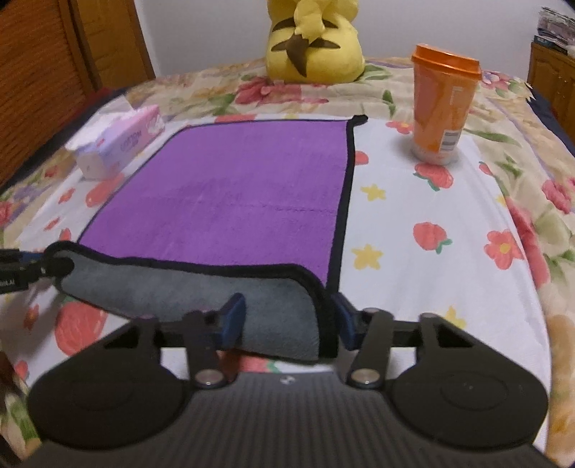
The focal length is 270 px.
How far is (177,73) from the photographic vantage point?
153.2 cm

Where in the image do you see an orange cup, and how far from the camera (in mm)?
(442, 104), 220 mm

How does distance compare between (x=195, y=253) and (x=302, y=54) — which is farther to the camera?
(x=302, y=54)

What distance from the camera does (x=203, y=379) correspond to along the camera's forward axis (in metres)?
0.055

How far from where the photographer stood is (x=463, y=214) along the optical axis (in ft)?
0.729

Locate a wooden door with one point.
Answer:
[54,72]

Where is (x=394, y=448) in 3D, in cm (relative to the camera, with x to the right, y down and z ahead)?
(1.9, 3.7, 3.3)

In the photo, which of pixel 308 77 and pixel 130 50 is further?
pixel 130 50

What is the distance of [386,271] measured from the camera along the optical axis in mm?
192

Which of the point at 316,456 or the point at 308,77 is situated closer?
the point at 316,456

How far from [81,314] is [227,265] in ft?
0.527

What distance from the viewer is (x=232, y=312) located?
10.8 cm

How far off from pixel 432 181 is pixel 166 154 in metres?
0.359

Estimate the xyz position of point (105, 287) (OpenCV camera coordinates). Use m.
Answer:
(-0.155, 0.043, 0.182)

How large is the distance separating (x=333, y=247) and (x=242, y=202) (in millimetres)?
104

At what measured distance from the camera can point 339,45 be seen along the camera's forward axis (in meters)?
0.477

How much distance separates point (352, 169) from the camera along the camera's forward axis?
275 millimetres

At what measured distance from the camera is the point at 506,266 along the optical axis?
0.174 meters

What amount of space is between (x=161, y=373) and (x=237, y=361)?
0.114m
